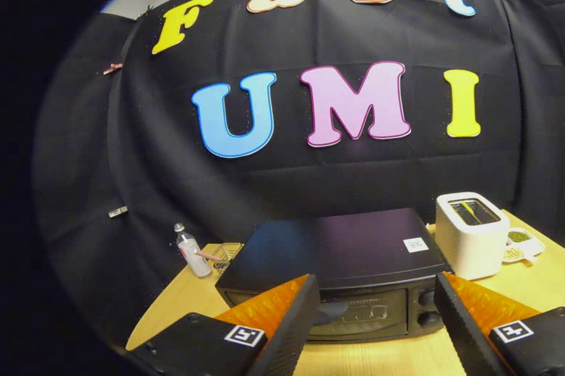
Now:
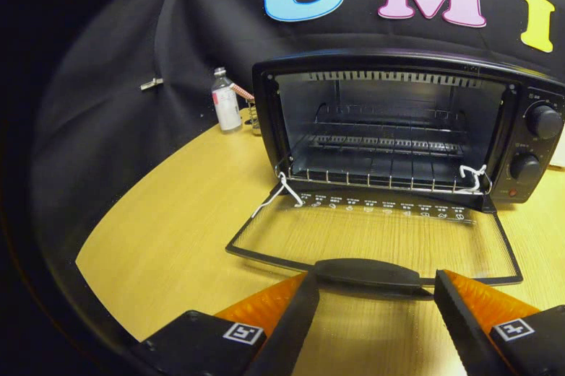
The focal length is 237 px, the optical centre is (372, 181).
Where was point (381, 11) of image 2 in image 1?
[310, 140]
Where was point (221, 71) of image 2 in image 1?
[180, 227]
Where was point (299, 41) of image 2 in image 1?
[241, 178]
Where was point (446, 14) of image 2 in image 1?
[372, 130]
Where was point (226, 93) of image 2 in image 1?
[190, 249]
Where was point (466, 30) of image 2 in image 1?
[392, 143]
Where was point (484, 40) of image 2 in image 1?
[411, 148]
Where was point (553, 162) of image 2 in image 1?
[484, 275]
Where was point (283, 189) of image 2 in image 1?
hidden
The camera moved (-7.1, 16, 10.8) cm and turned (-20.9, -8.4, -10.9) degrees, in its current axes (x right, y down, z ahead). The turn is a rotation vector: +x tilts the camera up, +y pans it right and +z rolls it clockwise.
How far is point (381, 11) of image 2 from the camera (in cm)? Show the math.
Same point in image 1: (310, 140)
Lens distortion: too large to triangulate
Estimated depth ~ 54.6 cm
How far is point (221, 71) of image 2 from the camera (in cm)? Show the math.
Same point in image 1: (180, 227)
Lens distortion: too large to triangulate
Estimated depth ~ 40.1 cm
